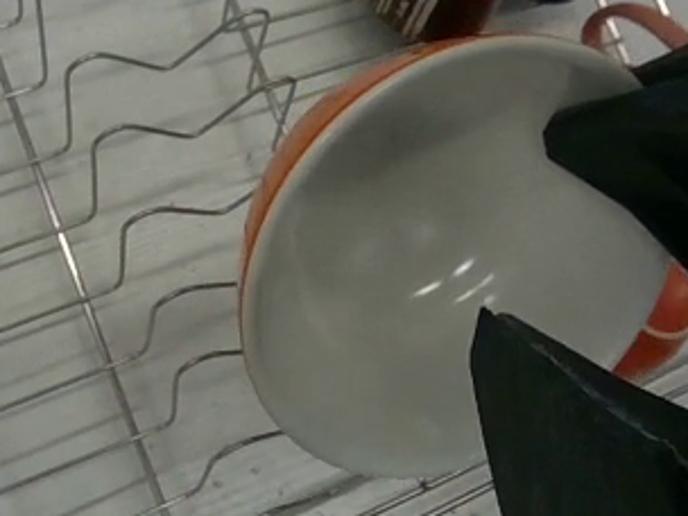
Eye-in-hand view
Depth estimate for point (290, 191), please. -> approximately 18.5cm
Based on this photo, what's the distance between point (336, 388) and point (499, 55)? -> approximately 9.2cm
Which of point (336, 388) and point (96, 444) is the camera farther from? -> point (96, 444)
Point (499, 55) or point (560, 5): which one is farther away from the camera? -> point (560, 5)
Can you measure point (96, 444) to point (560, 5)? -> approximately 32.8cm
